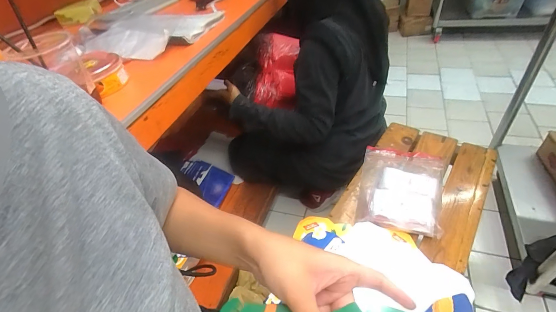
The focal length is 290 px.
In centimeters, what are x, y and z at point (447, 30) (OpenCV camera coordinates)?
(140.6, -103.9, 237.6)

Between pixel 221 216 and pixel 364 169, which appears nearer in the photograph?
pixel 221 216

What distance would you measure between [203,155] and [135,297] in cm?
129.9

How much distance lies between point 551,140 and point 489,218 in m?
0.351

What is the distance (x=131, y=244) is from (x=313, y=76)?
2.706 ft

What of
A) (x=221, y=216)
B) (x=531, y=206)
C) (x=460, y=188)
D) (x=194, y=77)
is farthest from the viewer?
(x=531, y=206)

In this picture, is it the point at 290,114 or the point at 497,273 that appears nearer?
the point at 290,114

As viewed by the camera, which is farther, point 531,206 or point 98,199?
point 531,206

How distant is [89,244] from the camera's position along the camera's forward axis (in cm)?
17.5

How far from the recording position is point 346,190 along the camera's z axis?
74.6 cm

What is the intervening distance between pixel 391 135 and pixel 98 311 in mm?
842

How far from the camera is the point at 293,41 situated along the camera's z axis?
1.080 metres

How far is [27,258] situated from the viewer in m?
0.152

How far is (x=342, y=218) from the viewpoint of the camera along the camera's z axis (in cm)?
68.0

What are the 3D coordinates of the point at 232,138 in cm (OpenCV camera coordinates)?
(-22.2, -8.6, 138.5)

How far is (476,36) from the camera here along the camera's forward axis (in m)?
2.276

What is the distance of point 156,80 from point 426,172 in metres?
0.697

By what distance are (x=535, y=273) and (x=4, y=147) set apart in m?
1.107

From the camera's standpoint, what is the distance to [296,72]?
3.310 feet

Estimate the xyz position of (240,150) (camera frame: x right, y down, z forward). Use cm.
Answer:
(-17.1, -2.7, 129.6)

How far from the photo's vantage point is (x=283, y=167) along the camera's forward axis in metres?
1.124

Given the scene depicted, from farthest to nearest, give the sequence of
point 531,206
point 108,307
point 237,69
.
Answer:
point 237,69
point 531,206
point 108,307

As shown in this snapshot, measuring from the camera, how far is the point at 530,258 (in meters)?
0.826
